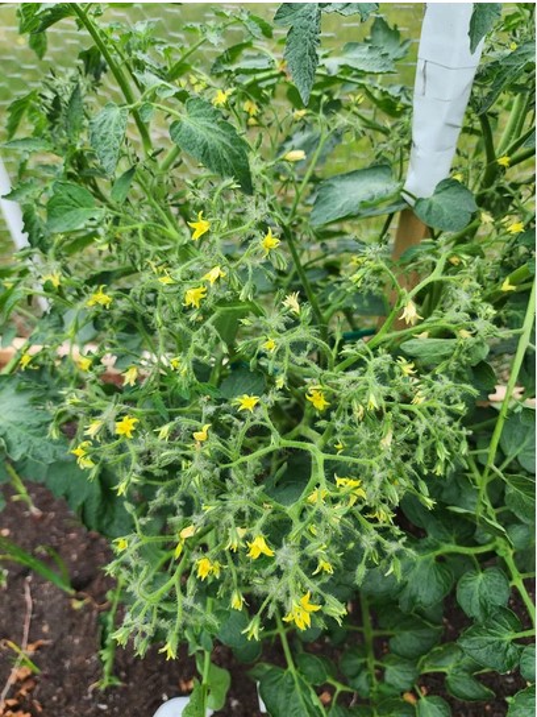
Prompt: Please tell me how long the green leaf at (212, 141) is. A rough figure will do.
Response: 8 centimeters

Prompt: The white tape wrapped stake at (440, 92) — how wide is it in reality? A rough figure will do.
Response: 4 centimeters

Prompt: For a 2 centimeters opening, is the green stem at (116, 74) narrow enough?
Response: yes

Prompt: The white tape wrapped stake at (440, 92) — depth? A rough figure will do.
Response: 83 centimeters

Prompt: The green stem at (116, 74) — depth? A rough figure will do.
Response: 82 centimeters

